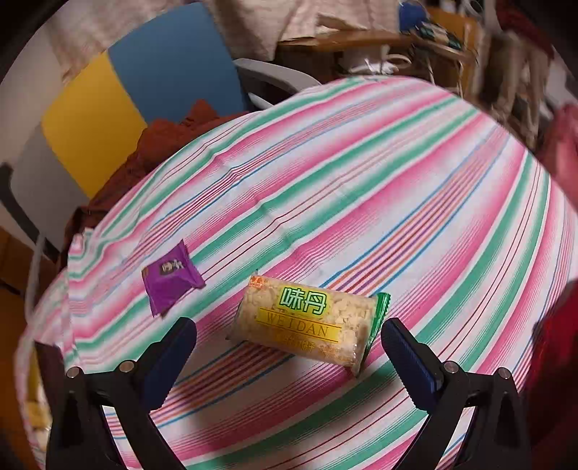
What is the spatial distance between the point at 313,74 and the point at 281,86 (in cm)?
30.0

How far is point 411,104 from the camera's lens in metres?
0.254

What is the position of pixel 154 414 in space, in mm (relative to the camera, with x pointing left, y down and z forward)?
(127, 154, 141)

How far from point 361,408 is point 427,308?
8.7cm

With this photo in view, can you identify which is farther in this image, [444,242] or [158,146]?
[158,146]

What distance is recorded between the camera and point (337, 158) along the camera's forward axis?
224mm

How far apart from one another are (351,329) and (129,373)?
124 mm

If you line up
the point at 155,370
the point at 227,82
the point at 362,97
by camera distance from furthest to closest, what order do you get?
1. the point at 227,82
2. the point at 362,97
3. the point at 155,370

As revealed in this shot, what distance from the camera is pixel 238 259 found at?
196 mm

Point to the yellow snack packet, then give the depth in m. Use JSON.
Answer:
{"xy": [307, 322], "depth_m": 0.139}

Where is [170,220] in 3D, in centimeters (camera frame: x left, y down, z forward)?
(14.0, -3.9, 23.7)

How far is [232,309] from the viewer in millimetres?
177

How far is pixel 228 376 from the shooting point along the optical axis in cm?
15.1

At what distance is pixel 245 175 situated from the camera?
238mm

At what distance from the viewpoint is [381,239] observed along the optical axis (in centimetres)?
17.5

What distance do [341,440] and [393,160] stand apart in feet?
0.864

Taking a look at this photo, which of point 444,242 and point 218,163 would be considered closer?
point 444,242

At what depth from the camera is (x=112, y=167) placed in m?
0.583
